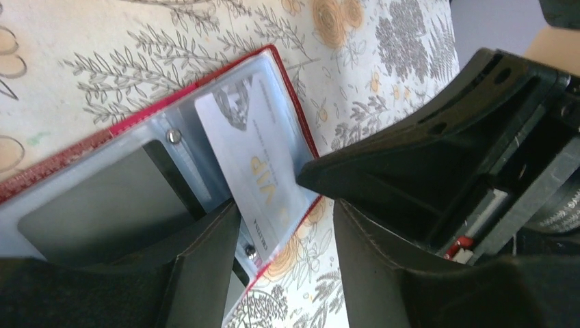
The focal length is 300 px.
Operator question: is the red cover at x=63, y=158 to the gripper's left in this view? (Y/N)
Y.
